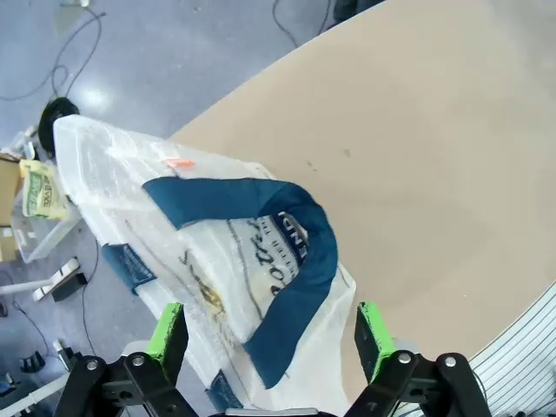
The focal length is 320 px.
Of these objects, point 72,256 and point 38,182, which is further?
point 72,256

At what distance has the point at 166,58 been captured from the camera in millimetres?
1422

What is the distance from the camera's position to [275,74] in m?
0.47

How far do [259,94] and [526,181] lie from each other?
467 millimetres

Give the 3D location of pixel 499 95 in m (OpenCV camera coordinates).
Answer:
(0.376, -0.198, 0.414)

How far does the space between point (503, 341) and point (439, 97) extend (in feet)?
1.74

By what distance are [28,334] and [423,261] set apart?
2397mm

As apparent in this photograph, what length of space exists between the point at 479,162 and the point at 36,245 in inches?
80.86

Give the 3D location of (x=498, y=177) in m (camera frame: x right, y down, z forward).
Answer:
(0.352, -0.056, 0.414)

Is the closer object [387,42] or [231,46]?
[387,42]

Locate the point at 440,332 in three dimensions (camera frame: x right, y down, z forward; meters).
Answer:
(0.256, 0.187, 0.424)

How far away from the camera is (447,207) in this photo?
42.8 centimetres

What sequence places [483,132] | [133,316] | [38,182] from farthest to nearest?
1. [133,316]
2. [38,182]
3. [483,132]

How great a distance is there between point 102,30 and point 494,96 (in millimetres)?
2015

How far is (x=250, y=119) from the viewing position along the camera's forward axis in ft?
1.56

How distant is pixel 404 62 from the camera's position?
44.1cm

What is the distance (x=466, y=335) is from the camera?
1.368 feet

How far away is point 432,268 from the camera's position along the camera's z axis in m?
0.43

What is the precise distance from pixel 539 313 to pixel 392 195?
503 mm

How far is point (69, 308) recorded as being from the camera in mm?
1505

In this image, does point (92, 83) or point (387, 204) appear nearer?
point (387, 204)

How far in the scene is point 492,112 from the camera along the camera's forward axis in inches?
16.40

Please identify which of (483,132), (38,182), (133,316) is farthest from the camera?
(133,316)
